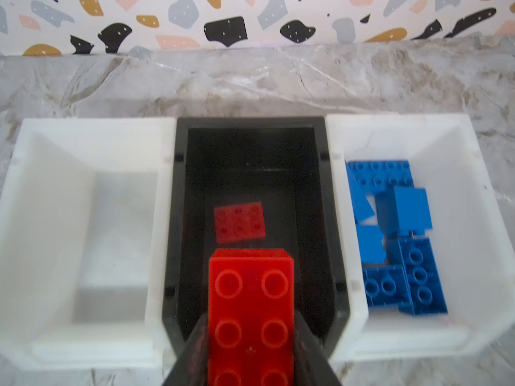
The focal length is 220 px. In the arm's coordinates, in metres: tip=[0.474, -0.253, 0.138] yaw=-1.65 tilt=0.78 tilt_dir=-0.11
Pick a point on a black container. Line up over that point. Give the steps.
Black container: at (246, 160)
Spot straight below the gripper: (247, 328)
Offset right in the picture ~ 0.002 m
Offset up in the picture ~ 0.128 m
Picture right, in the arm's axes = (cos(yaw), sin(yaw)) = (cos(-1.65), sin(-1.65)) = (-0.079, -0.997)
Picture up, in the arm's axes = (-sin(yaw), cos(yaw)) = (0.997, -0.079)
Move = offset right * picture right + offset up * picture up = 0.002 * (-0.079, -0.997) + 0.128 * (0.997, -0.079) = (0.127, -0.012) m
Target = tip + move = (0.474, -0.253) + (0.127, -0.012) = (0.601, -0.265) m
Length of the move = sqrt(0.127**2 + (-0.012)**2) = 0.128 m
Lined up already (within 0.02 m)? 0.128 >= 0.02, so no
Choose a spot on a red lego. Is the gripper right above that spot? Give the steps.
Red lego: at (250, 275)
Spot straight below the gripper: (247, 328)
Offset right in the picture ~ 0.000 m
Offset up in the picture ~ 0.020 m
Picture right, in the arm's axes = (cos(yaw), sin(yaw)) = (cos(-1.65), sin(-1.65)) = (-0.079, -0.997)
Picture up, in the arm's axes = (-sin(yaw), cos(yaw)) = (0.997, -0.079)
Move = offset right * picture right + offset up * picture up = 0.000 * (-0.079, -0.997) + 0.020 * (0.997, -0.079) = (0.020, -0.002) m
Target = tip + move = (0.474, -0.253) + (0.020, -0.002) = (0.494, -0.255) m
Length of the move = sqrt(0.020**2 + (-0.002)**2) = 0.02010 m
Lined up (within 0.02 m)? 0.02010 >= 0.02, so no
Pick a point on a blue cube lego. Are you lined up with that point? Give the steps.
Blue cube lego: at (402, 208)
Spot straight below the gripper: (247, 328)
Offset right in the picture ~ 0.149 m
Offset up in the picture ~ 0.077 m
Picture right, in the arm's axes = (cos(yaw), sin(yaw)) = (cos(-1.65), sin(-1.65)) = (-0.079, -0.997)
Picture up, in the arm's axes = (-sin(yaw), cos(yaw)) = (0.997, -0.079)
Move = offset right * picture right + offset up * picture up = 0.149 * (-0.079, -0.997) + 0.077 * (0.997, -0.079) = (0.065, -0.155) m
Target = tip + move = (0.474, -0.253) + (0.065, -0.155) = (0.539, -0.408) m
Length of the move = sqrt(0.065**2 + (-0.155)**2) = 0.168 m
Lined up (within 0.02 m)? 0.168 >= 0.02, so no
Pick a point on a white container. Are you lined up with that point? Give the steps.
White container: at (484, 287)
Spot straight below the gripper: (247, 328)
Offset right in the picture ~ 0.178 m
Offset up in the picture ~ 0.012 m
Picture right, in the arm's axes = (cos(yaw), sin(yaw)) = (cos(-1.65), sin(-1.65)) = (-0.079, -0.997)
Picture up, in the arm's axes = (-sin(yaw), cos(yaw)) = (0.997, -0.079)
Move = offset right * picture right + offset up * picture up = 0.178 * (-0.079, -0.997) + 0.012 * (0.997, -0.079) = (-0.002, -0.178) m
Target = tip + move = (0.474, -0.253) + (-0.002, -0.178) = (0.472, -0.431) m
Length of the move = sqrt((-0.002)**2 + (-0.178)**2) = 0.178 m
Lined up (within 0.02 m)? 0.178 >= 0.02, so no
